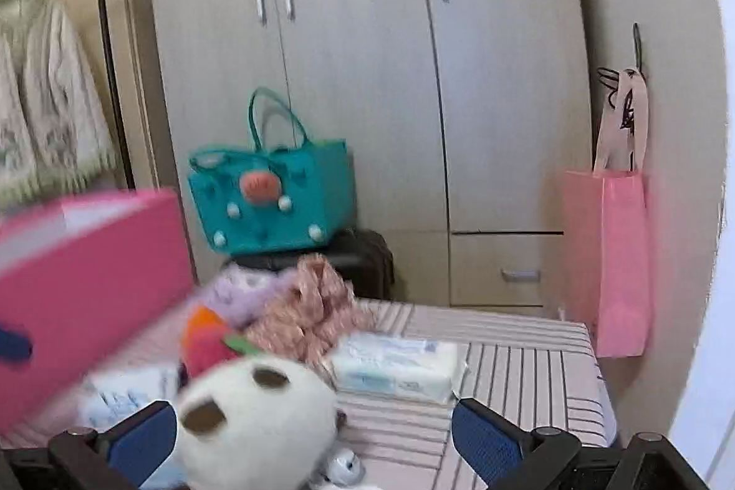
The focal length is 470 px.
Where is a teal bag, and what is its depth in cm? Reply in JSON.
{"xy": [270, 202], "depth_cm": 92.5}
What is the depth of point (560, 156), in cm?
88.9
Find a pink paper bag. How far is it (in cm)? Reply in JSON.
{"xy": [607, 261], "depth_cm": 53.5}
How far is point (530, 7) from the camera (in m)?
0.769
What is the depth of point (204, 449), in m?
0.191
